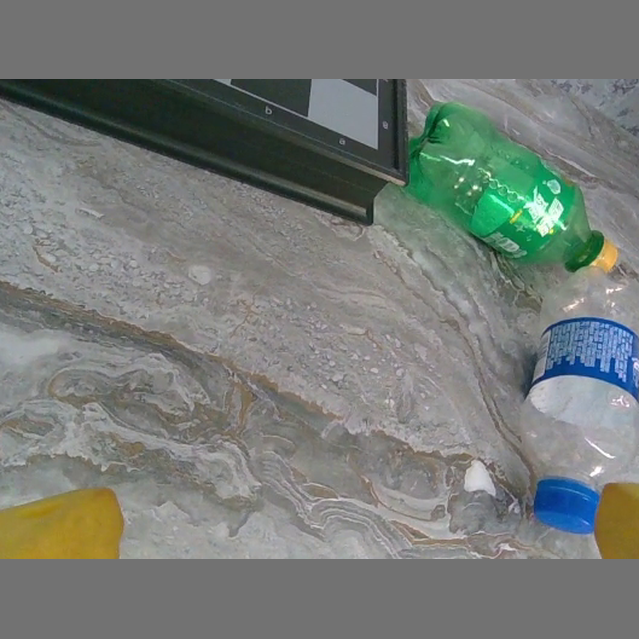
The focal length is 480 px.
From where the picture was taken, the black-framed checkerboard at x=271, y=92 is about 0.236 m away.
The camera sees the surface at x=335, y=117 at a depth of 0.250 m.
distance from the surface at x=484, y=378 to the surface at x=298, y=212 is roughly 0.146 m
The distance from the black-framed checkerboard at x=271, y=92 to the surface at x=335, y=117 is 0.035 m.
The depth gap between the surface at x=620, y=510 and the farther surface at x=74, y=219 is 0.133 m.
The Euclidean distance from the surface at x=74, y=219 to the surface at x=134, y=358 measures 0.068 m.
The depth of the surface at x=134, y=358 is 0.201 m.
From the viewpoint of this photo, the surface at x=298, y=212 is 0.268 m away.
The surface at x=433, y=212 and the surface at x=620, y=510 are 0.259 m apart.
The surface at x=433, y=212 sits 0.316 m from the camera.
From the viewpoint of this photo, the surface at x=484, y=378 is 0.278 m away.
